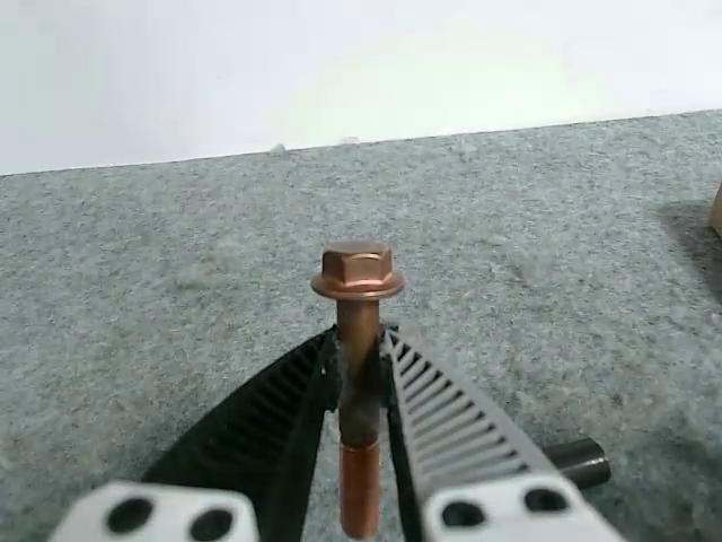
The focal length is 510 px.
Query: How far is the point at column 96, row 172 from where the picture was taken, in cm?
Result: Somewhere near 43 centimeters.
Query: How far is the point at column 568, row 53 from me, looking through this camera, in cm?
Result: Approximately 42 centimeters.
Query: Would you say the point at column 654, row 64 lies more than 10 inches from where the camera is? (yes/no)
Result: yes
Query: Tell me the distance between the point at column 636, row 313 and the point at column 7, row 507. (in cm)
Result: approx 31 centimeters
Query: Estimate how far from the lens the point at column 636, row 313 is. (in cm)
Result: About 27 centimeters.
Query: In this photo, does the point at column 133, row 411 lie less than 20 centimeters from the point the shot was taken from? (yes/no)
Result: no
